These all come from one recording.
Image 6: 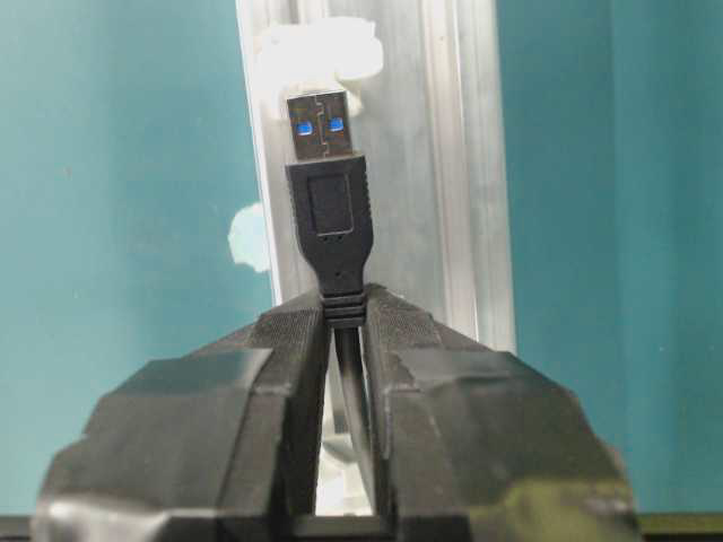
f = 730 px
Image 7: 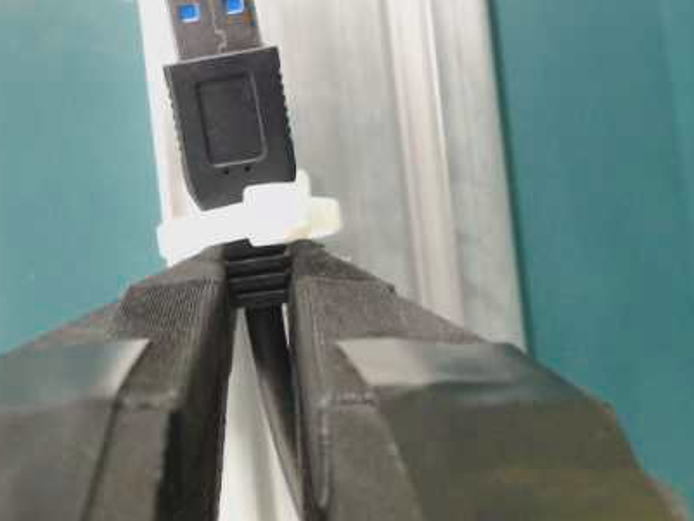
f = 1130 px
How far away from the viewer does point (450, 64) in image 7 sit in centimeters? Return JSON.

{"answer_cm": 20.3}

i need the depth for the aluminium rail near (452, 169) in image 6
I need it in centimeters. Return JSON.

{"answer_cm": 18.7}

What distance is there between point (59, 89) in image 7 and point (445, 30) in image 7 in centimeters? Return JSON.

{"answer_cm": 7.4}

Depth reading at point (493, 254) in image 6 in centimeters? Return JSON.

{"answer_cm": 19.1}

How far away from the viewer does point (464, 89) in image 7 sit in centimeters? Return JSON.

{"answer_cm": 20.3}

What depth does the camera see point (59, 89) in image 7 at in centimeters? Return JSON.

{"answer_cm": 21.2}

